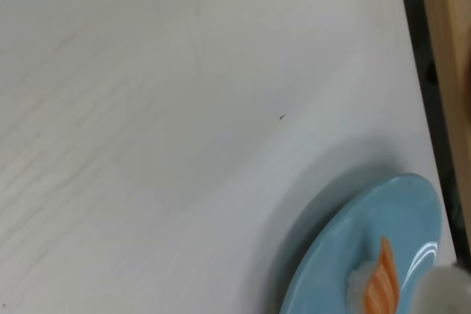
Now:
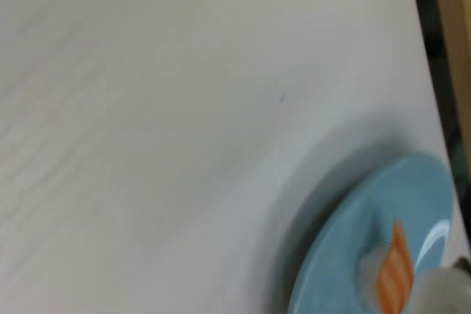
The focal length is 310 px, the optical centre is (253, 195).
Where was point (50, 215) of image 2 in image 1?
[66, 216]
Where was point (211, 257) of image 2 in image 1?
[210, 264]
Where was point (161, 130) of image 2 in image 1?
[171, 143]
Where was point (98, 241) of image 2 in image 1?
[107, 243]
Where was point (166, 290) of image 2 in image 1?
[166, 294]
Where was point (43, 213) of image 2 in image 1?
[60, 213]
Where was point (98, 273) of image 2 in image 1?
[104, 273]
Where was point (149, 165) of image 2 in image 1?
[158, 174]
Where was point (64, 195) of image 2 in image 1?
[80, 197]
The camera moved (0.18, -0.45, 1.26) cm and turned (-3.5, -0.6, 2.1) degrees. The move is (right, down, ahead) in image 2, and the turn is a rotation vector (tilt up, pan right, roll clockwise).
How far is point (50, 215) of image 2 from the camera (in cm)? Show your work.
Match in image 1: (66, 216)
Lens distortion: small
Without the rotation = (66, 216) rotated by (3.5, 0.6, -2.1) degrees = (71, 204)
Disparity in x = 71 − 50 = 21 px
Pixels from centre = 71 − 253 = -182 px
Depth = (focal length × move right − pixels from centre × move ahead) / disparity = (310 × 0.18 − (-182) × 1.26) / 21 = (55.8 − (-229.32)) / 21 = 285.12 / 21 = 13.6 cm
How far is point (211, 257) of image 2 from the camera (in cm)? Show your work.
Match in image 1: (210, 264)
Lens distortion: small
Without the rotation = (210, 264) rotated by (3.5, 0.6, -2.1) degrees = (216, 246)
Disparity in y = 246 − 257 = -11 px
Pixels from centre = 246 − 195 = 51 px
Depth = (focal length × move down − pixels from centre × move ahead) / disparity = (310 × (-0.45) − 51 × 1.26) / (-11) = (-139.5 − 64.26) / (-11) = -203.76 / (-11) = 18.5 cm
